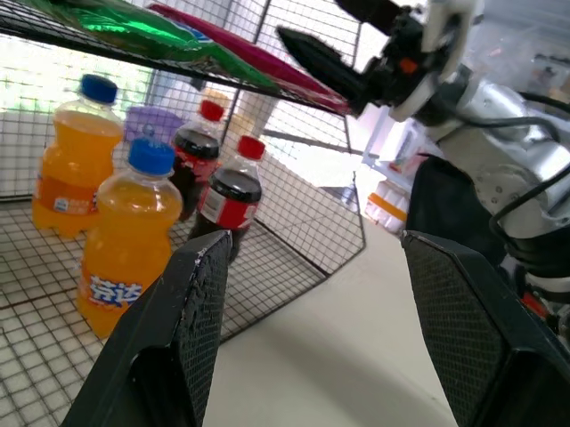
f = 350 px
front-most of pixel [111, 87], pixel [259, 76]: Pixel [259, 76].
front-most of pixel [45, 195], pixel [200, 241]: Pixel [200, 241].
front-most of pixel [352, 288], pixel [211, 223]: Pixel [211, 223].
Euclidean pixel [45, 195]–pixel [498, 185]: 38 centimetres.
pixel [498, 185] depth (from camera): 27 centimetres.
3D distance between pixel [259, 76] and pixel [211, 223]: 17 centimetres.
